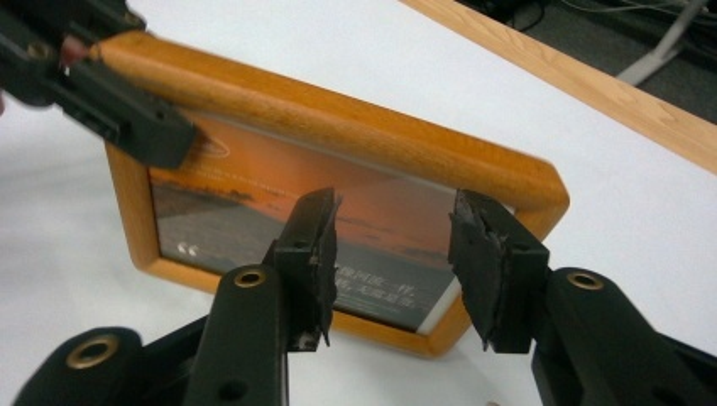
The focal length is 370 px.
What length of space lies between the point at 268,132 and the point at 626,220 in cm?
25.2

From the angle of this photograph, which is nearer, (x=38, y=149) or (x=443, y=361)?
(x=443, y=361)

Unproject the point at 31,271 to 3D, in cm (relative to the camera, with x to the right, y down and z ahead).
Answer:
(-21.2, 4.5, 23.7)

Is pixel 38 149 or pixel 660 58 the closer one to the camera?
pixel 38 149

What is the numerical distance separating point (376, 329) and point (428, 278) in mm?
47

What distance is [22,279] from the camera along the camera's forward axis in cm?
23.3

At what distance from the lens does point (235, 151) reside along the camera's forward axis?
5.36 inches

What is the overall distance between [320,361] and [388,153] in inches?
5.72

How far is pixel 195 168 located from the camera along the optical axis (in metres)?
0.14

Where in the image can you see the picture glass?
(381,222)

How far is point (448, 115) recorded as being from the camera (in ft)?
1.04

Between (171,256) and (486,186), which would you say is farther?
(171,256)

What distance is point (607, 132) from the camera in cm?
30.3

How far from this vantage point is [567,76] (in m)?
0.38

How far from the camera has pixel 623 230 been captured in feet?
0.81

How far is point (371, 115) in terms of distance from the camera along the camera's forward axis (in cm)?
10.6

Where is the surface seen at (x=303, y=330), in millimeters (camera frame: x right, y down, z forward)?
(-11, 26, 75)

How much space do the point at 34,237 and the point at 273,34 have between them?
0.935ft
